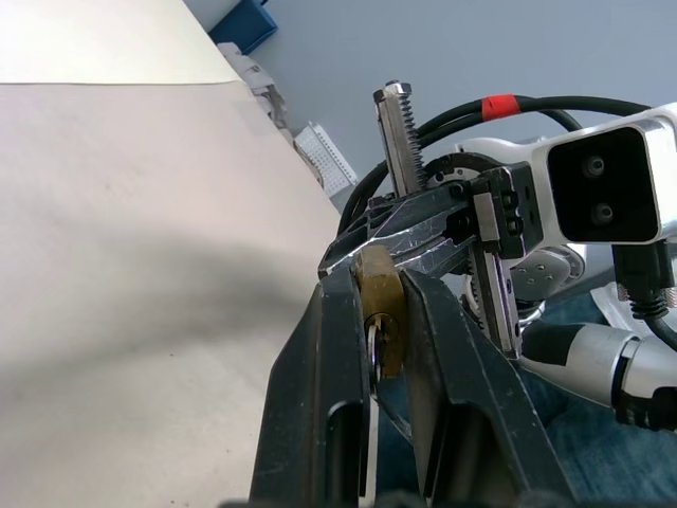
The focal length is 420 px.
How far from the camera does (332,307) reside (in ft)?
0.250

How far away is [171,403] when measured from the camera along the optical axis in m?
0.220

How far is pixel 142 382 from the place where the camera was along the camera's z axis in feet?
0.697

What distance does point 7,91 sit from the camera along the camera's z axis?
0.791 ft

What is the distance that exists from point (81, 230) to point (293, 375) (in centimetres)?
21.9

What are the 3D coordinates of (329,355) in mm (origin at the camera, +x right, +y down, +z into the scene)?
(-1, 16, 66)

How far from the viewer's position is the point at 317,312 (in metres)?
0.075

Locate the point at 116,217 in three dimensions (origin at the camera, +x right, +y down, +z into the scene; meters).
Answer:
(-0.140, -0.024, 0.261)

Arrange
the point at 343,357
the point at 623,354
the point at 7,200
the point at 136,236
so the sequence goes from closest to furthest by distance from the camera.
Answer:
the point at 343,357 < the point at 7,200 < the point at 136,236 < the point at 623,354

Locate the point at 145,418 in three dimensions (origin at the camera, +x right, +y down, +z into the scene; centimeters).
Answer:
(-9.5, 8.0, 20.3)

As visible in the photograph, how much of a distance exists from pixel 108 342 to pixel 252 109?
18.56 inches

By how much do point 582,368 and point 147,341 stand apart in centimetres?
33.1

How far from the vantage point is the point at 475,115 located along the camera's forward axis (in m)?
0.177

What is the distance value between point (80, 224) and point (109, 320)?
0.061 meters

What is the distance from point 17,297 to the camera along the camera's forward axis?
0.182m

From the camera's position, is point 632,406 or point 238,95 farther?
point 238,95

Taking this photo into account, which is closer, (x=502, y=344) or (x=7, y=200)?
(x=502, y=344)

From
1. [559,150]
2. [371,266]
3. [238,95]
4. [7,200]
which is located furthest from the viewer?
[238,95]

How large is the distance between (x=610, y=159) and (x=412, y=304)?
106 millimetres

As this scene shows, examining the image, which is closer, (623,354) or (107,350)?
(107,350)

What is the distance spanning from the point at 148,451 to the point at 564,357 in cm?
32.4

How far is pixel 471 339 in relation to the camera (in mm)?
70

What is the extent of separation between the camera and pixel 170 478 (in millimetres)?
197
